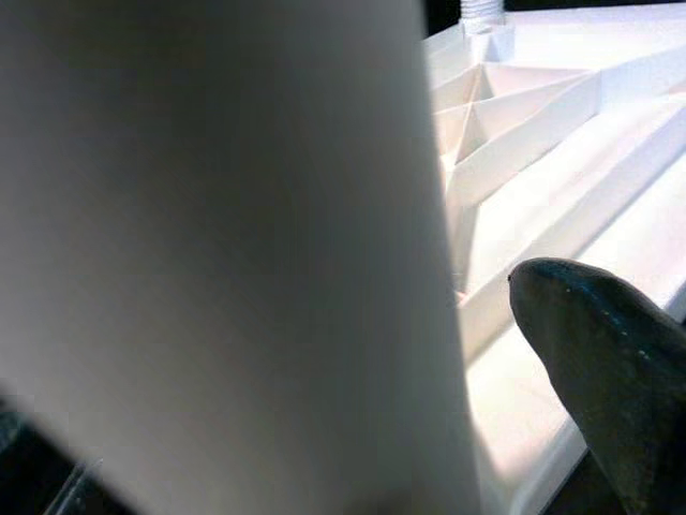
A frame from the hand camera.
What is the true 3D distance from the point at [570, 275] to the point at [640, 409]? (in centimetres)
2.6 cm
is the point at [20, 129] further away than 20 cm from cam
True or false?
false
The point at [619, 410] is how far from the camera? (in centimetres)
6.7 cm
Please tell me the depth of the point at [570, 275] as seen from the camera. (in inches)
3.2 in
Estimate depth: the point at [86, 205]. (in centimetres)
11.4 cm
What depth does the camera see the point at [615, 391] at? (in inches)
2.7 in
